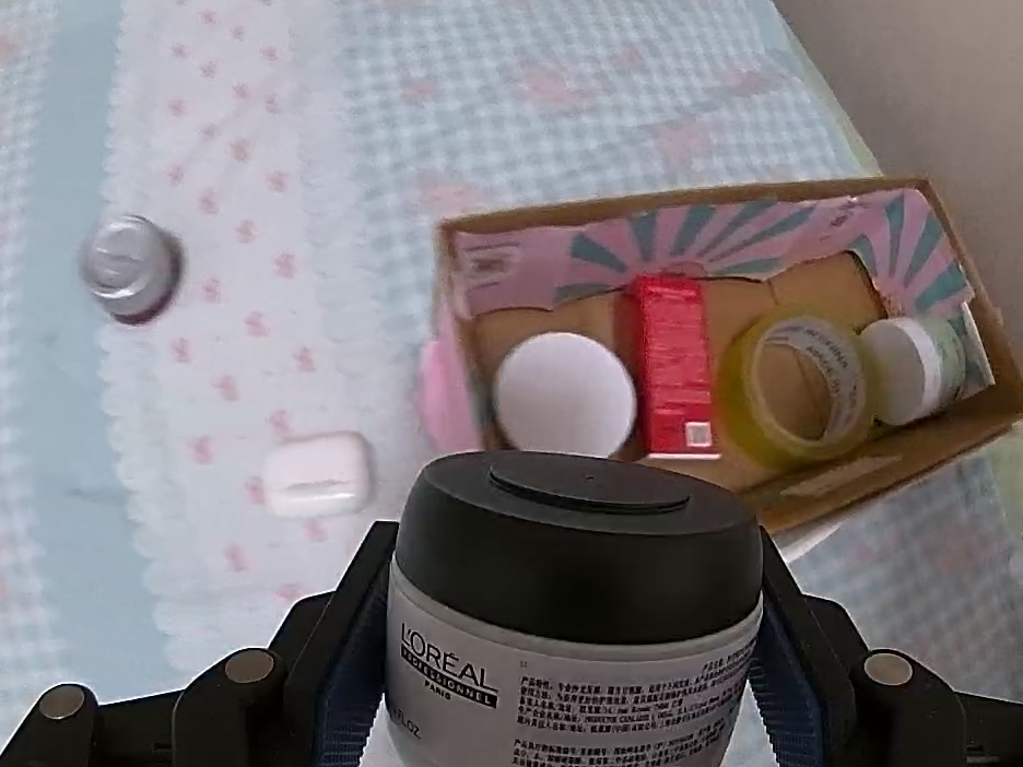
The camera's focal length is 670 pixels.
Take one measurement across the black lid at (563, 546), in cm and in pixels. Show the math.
True size ~ 5.1 cm
Edges: (400, 523), (760, 575)
Size in the image = sqrt((760 - 400)**2 + (575 - 523)**2) = 364 px
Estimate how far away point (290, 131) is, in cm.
39.5
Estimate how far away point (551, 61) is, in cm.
45.9
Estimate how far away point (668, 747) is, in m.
0.078
